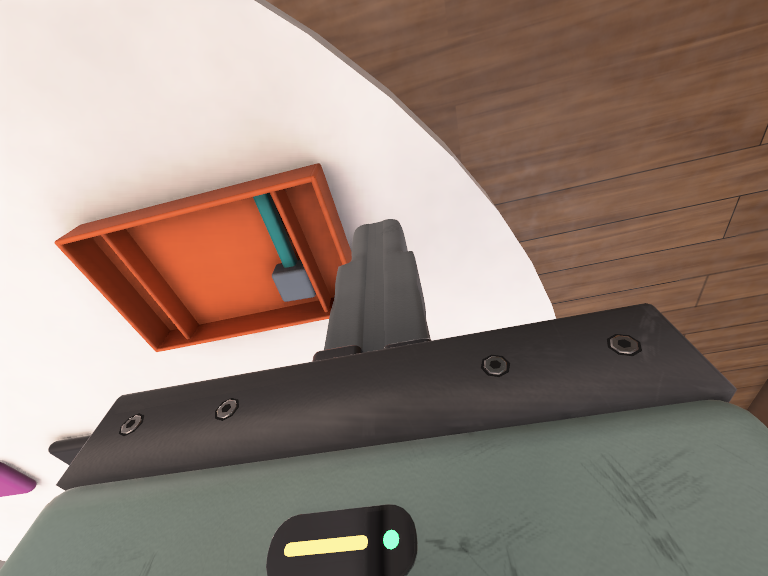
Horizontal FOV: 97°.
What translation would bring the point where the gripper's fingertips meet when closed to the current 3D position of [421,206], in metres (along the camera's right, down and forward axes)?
(0.023, -0.027, 0.048)

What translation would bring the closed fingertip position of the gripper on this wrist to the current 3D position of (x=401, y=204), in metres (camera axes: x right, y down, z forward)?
(0.011, -0.028, 0.047)

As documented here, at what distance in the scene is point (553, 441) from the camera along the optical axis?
1.82 inches

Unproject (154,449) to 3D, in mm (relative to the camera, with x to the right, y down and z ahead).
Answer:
(-41, 29, 62)

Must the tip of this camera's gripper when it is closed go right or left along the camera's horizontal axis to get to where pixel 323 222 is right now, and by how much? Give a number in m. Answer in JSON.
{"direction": "left", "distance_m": 0.034}

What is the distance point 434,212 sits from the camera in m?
0.20

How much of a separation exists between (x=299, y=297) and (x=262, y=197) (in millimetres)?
65

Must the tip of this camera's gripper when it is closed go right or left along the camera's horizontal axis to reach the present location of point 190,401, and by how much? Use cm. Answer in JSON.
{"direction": "left", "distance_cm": 3.8}

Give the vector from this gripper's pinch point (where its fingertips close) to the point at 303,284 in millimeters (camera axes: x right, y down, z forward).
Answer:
(-48, 18, 59)

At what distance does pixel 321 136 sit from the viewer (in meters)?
0.18

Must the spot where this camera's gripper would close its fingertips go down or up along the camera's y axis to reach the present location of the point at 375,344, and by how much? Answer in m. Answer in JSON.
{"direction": "down", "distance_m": 0.035}

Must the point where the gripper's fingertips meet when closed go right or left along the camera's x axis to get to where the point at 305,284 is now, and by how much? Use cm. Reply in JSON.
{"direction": "left", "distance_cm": 4.7}

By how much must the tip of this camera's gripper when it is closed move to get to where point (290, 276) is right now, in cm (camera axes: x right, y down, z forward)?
(-5.5, 1.3, 5.5)

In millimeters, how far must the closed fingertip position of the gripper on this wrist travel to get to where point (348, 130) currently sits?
66

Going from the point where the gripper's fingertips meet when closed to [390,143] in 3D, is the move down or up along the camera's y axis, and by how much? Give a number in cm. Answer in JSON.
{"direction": "up", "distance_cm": 5.5}

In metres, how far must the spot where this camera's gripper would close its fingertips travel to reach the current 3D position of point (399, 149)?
0.06

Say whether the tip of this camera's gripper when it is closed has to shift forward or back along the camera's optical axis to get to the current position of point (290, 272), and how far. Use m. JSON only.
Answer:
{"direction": "forward", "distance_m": 0.054}

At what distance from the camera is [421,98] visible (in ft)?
2.67
